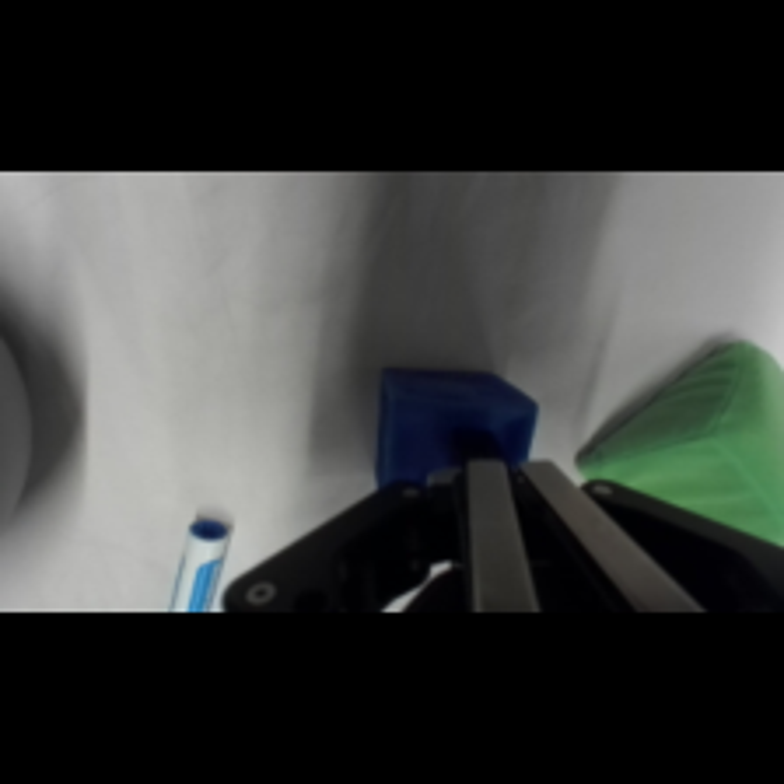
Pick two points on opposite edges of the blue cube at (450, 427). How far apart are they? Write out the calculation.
Physical size ≈ 5.7 cm
Endpoints: (379, 427), (533, 427)
Size in the image = 533 - 379 = 154 px
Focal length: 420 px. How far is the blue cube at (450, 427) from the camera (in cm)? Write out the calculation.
Distance from the camera = focal length · physical size / size in the image = 420 · 5.7 / 154 = 15.5 cm
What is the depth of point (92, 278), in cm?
18.4
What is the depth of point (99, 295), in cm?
18.6
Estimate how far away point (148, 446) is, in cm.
20.3
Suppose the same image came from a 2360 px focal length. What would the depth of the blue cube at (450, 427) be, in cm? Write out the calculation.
Distance from the camera = focal length · physical size / size in the image = 2360 · 5.7 / 154 = 87.4 cm
